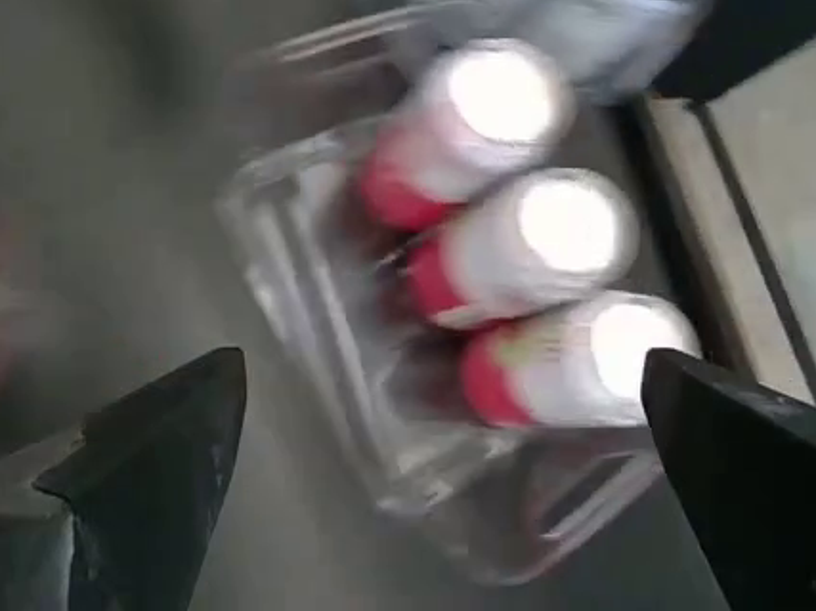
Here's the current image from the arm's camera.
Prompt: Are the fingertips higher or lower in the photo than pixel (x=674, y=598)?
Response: Higher

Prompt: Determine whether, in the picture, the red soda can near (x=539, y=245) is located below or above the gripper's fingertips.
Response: Above

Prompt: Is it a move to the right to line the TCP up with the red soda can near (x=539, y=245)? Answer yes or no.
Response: Yes

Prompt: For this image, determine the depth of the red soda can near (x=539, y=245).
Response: Approx. 10.8in

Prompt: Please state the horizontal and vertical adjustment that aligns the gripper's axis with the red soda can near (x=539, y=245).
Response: Right by 2.3in / down by 1.2in

